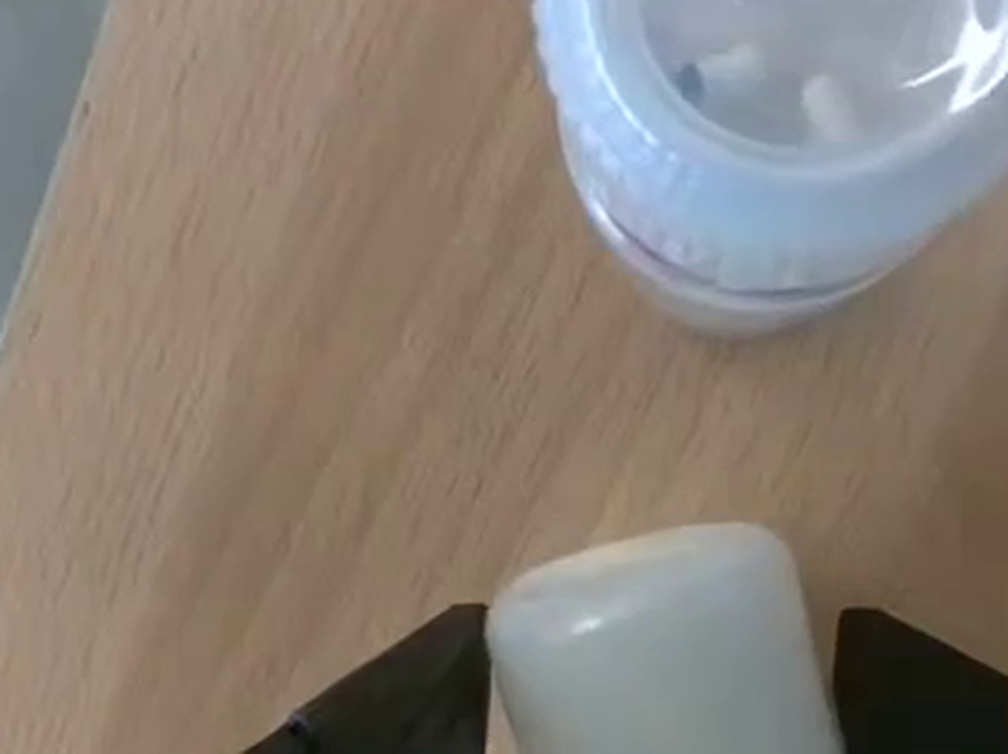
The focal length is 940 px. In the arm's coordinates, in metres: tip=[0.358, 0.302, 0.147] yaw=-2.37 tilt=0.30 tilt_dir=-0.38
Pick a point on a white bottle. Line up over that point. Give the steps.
White bottle: pixel (651, 642)
Going straight down, the gripper lands at: (682, 654)
Error right in the picture ≈ -0.003 m
Error up in the picture ≈ 0.004 m
Picture right, in the arm's axes = (cos(yaw), sin(yaw)) = (cos(-2.37), sin(-2.37)) = (-0.717, -0.697)
Picture up, in the arm's axes = (-sin(yaw), cos(yaw)) = (0.697, -0.717)
Move = error right × picture right + error up × picture up = -0.003 × (-0.717, -0.697) + 0.004 × (0.697, -0.717) = (0.005, -0.001) m
Target = tip + move = (0.358, 0.302) + (0.005, -0.001) = (0.363, 0.301) m
Length of the move = √(0.005² + (-0.001)²) = 0.005 m
Lined up already (within 0.02 m)? 0.005 < 0.02, so yes
